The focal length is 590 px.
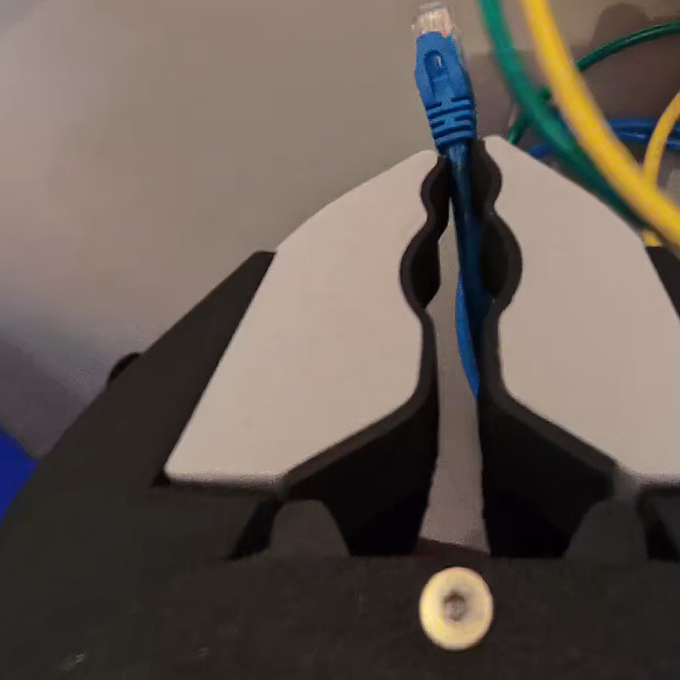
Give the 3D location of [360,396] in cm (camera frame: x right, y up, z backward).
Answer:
(0.3, -0.6, -7.6)

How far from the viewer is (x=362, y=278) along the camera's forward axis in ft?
0.296

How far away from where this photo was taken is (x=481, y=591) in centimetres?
5.6

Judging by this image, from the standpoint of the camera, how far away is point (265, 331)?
0.281 feet

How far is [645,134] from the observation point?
0.218 metres

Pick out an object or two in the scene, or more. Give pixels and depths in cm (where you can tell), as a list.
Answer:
- grey table (143, 64): 32.2 cm
- blue ethernet cord (466, 255)

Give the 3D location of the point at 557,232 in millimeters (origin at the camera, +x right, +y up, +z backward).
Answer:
(36, 17, -91)

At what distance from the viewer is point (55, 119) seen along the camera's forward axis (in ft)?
1.092

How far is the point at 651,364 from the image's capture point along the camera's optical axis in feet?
0.234

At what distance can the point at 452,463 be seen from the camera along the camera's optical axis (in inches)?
9.42

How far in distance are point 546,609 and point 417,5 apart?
29.4 cm

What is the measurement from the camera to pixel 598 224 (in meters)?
0.092
